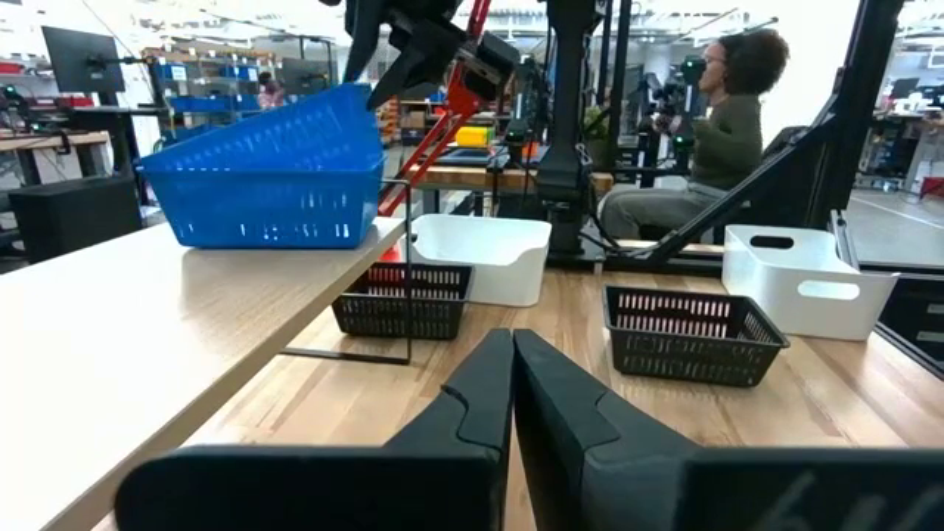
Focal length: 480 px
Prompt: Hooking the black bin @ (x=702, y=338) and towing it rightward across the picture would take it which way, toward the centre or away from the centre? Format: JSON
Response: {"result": "away from the centre"}

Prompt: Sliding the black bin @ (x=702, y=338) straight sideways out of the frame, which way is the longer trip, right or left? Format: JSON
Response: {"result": "left"}

